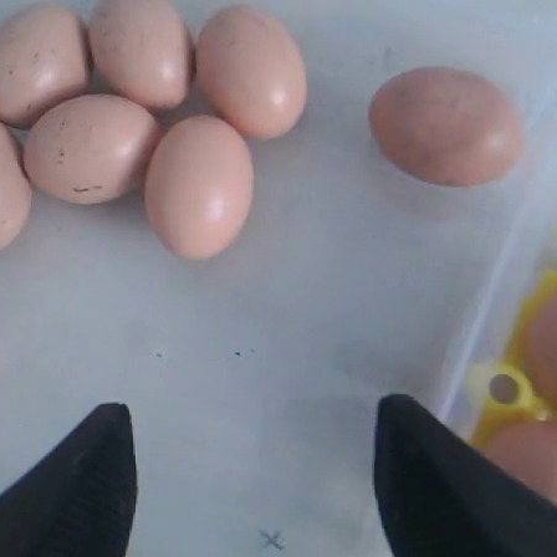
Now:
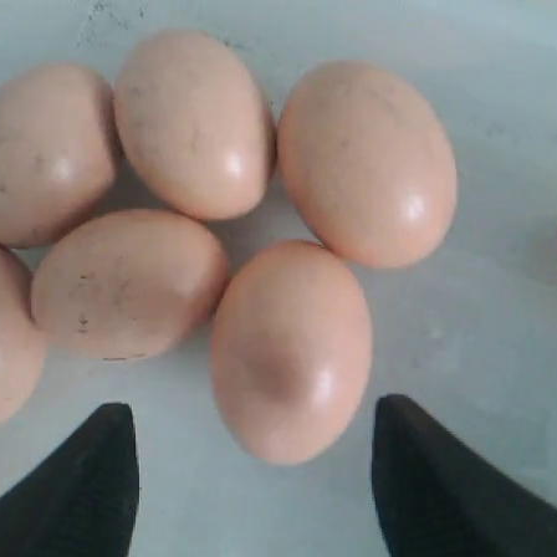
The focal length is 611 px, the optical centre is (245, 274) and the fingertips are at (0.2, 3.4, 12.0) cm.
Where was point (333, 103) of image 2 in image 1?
[227, 21]
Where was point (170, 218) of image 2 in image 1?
[124, 100]
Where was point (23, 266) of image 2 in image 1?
[18, 138]
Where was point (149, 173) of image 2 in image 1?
[110, 68]
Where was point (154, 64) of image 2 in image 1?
out of view
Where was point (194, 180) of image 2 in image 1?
[140, 73]
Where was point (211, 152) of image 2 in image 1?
[152, 51]
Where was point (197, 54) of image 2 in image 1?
out of view
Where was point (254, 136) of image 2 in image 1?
[180, 44]
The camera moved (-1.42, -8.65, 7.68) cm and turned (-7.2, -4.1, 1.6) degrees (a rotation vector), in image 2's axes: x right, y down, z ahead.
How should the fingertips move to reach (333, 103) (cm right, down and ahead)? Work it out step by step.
Match in image 1: (227, 21)
Lens distortion: small
Without the rotation = (227, 21) rotated by (7.2, 4.1, -1.6) degrees = (262, -74)
Parallax in y = -74 − 103 = -177 px
Pixels from centre = -74 − 274 = -348 px
Depth = (focal length × move down − pixels from centre × move ahead) / parallax = (611 × (-8.65) − (-348) × 7.68) / (-177) = (-5285.15 − (-2672.64)) / (-177) = -2612.51 / (-177) = 14.8 cm
Right of the camera = (x − centre x) × depth / focal length = (333 − 245) × 14.8 / 611 = 2.1 cm
Down from the camera = (y − centre y) × depth / focal length = (103 − 274) × 14.8 / 611 = -4.1 cm
From the fingertips = (right, down, depth) − fingertips = (2.1, -4.1, 14.8) − (0.2, 3.4, 12.0) = (1.9, -7.5, 2.8) cm
Between the fingers? no
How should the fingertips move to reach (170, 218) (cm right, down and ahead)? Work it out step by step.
Match in image 1: (124, 100)
Lens distortion: small
Without the rotation = (124, 100) rotated by (7.2, 4.1, -1.6) degrees = (159, 19)
Parallax in y = 19 − 218 = -199 px
Pixels from centre = 19 − 274 = -255 px
Depth = (focal length × move down − pixels from centre × move ahead) / parallax = (611 × (-8.65) − (-255) × 7.68) / (-199) = (-5285.15 − (-1958.4)) / (-199) = -3326.75 / (-199) = 16.7 cm
Right of the camera = (x − centre x) × depth / focal length = (170 − 245) × 16.7 / 611 = -2.0 cm
Down from the camera = (y − centre y) × depth / focal length = (218 − 274) × 16.7 / 611 = -1.5 cm
From the fingertips = (right, down, depth) − fingertips = (-2.0, -1.5, 16.7) − (0.2, 3.4, 12.0) = (-2.2, -4.9, 4.7) cm
Between the fingers? no
